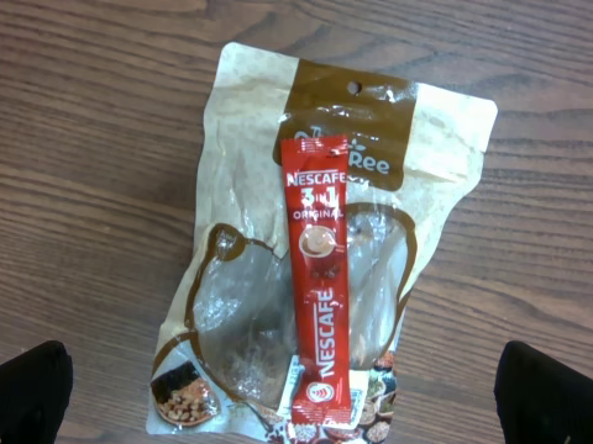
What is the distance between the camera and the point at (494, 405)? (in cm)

8.8

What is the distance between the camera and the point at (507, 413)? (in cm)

8.5

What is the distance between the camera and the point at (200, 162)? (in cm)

22.6

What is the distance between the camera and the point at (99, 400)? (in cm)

25.9

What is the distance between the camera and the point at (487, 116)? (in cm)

22.7

